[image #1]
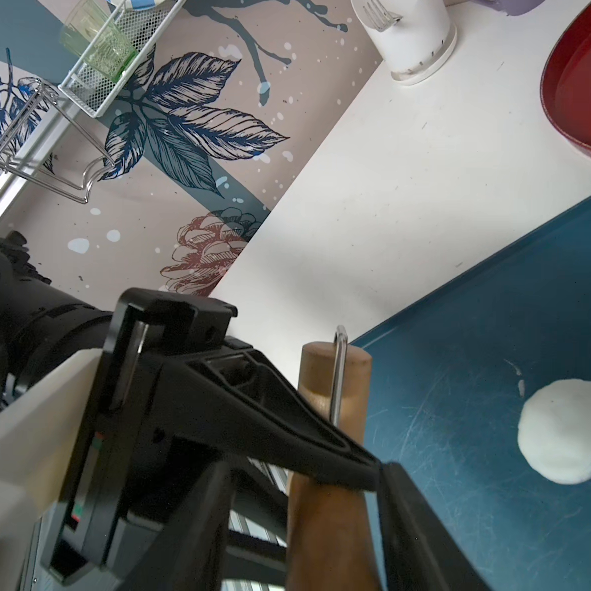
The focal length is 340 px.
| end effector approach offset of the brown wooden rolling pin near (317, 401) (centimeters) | 4.7 |
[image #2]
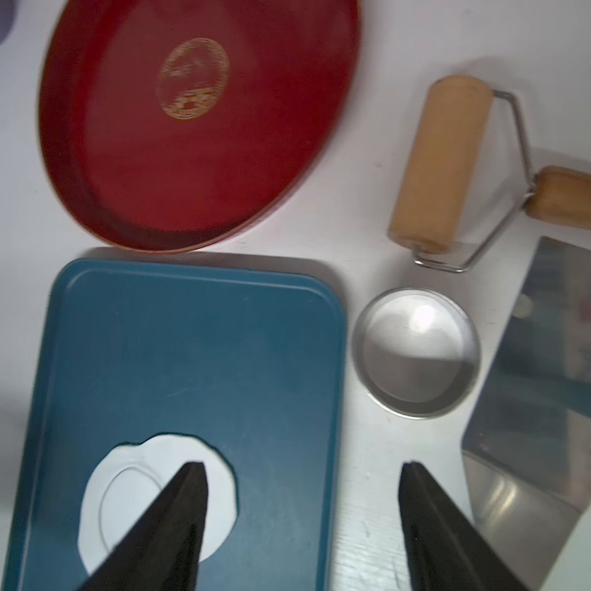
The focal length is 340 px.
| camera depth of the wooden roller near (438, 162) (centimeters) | 19.6 |
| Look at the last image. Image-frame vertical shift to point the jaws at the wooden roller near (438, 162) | up |
